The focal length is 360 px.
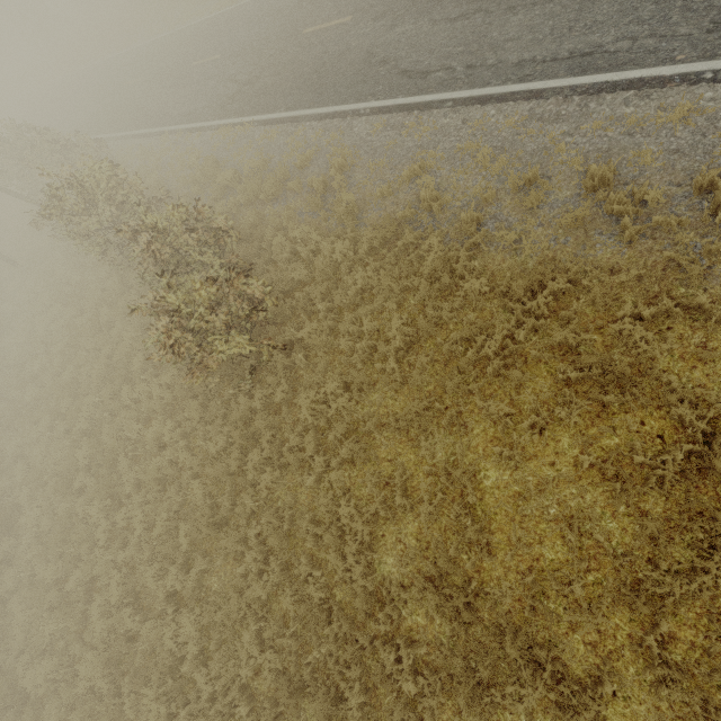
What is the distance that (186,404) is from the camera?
9.35 metres

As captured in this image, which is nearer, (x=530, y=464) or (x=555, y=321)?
(x=530, y=464)

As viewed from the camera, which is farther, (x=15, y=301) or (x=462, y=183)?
(x=15, y=301)

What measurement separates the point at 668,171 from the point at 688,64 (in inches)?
82.7

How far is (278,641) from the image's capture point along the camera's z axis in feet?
20.4

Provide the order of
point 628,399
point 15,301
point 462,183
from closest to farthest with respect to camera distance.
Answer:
point 628,399 → point 462,183 → point 15,301

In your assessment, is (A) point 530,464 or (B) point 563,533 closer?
(B) point 563,533

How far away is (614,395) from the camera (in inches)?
214

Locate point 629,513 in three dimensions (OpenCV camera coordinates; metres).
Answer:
(3.67, 2.08, 4.92)

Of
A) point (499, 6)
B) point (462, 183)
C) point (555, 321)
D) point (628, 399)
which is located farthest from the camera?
point (499, 6)

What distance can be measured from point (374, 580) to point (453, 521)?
186 cm

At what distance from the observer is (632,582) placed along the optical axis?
4.64 metres

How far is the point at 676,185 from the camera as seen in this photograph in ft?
19.2

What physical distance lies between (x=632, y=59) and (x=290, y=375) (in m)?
9.18

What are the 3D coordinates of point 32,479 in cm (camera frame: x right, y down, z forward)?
(-1017, 368, 1116)

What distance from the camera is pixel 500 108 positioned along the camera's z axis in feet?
26.2

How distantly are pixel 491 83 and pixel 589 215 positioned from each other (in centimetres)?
427

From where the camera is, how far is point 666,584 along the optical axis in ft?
14.0

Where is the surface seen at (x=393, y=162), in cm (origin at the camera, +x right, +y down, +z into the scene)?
(83, -494, 900)

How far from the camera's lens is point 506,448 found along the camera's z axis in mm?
5586

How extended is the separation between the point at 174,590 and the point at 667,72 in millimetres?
13957

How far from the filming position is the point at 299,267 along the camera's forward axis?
30.1 ft

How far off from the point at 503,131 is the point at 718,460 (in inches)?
282
